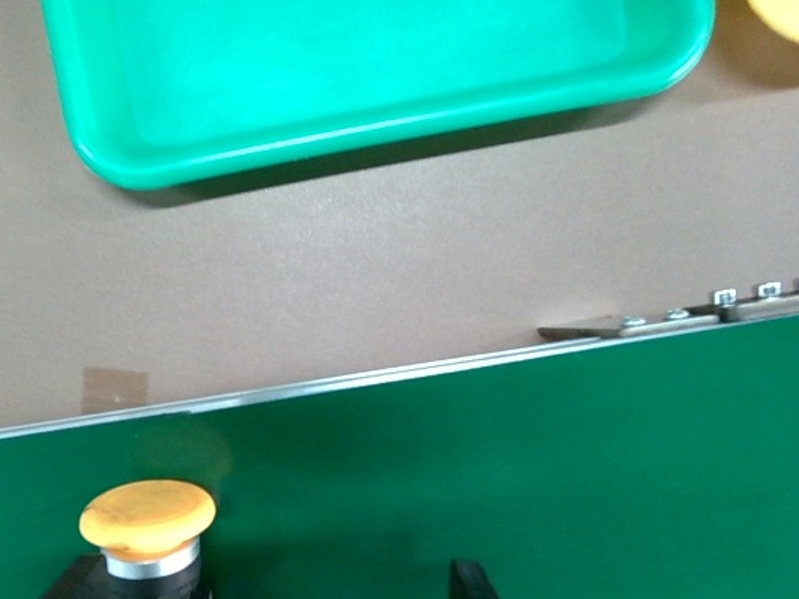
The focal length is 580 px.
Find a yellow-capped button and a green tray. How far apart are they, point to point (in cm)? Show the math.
Yellow-capped button: at (140, 521), depth ≈ 17.0 cm
Green tray: at (183, 90), depth ≈ 24.7 cm
Gap across the image ≈ 16.3 cm
Depth gap = 24.7 - 17.0 = 7.7 cm
Total distance = √(gap across the image² + depth gap²) = √(16.3² + 7.7²) = 18.0 cm
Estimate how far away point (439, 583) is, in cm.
19.3
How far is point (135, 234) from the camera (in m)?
0.253
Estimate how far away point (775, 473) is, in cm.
18.9
